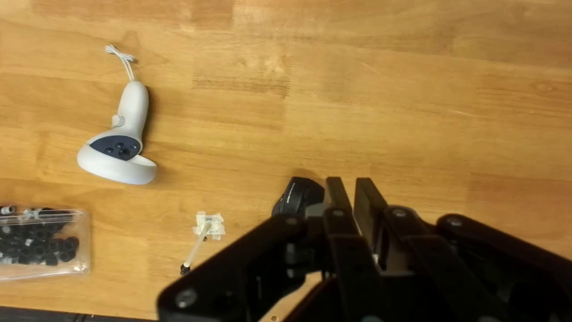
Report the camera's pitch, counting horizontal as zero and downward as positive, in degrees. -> 79
